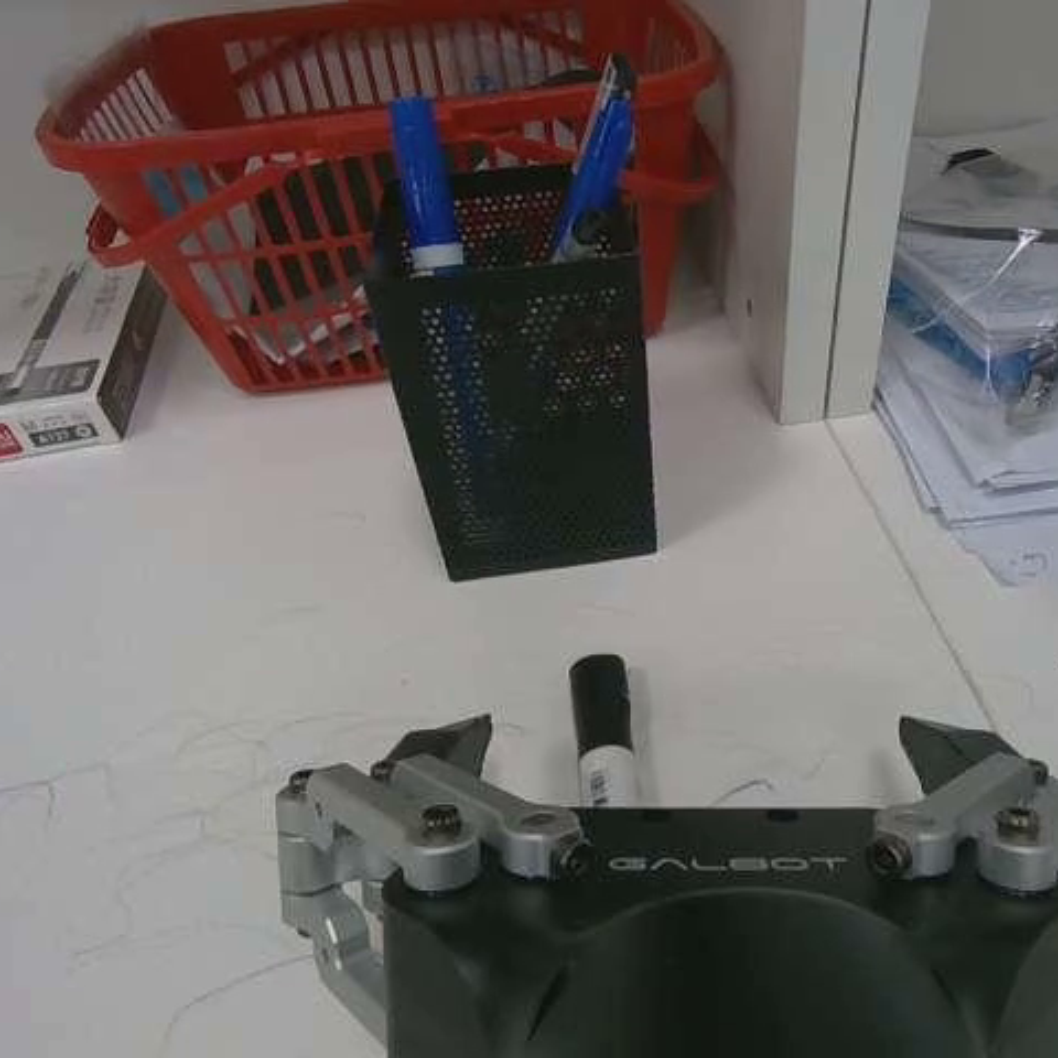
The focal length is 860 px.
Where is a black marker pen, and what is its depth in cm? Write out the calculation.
Position in the image: (600, 677)
Endpoints: (575, 734), (630, 728)
Apparent size = sqrt((630 - 575)^2 + (734 - 728)^2) = 55 px
Actual size ≈ 1.5 cm
Distance = focal length * actual size / apparent size = 860 * 1.5 / 55 = 23.5 cm
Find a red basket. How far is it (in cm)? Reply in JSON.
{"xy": [228, 137], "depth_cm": 28.5}
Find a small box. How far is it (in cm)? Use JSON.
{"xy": [56, 380], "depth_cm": 35.4}
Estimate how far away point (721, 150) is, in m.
0.36
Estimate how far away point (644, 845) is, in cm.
13.0
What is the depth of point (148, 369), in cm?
40.1
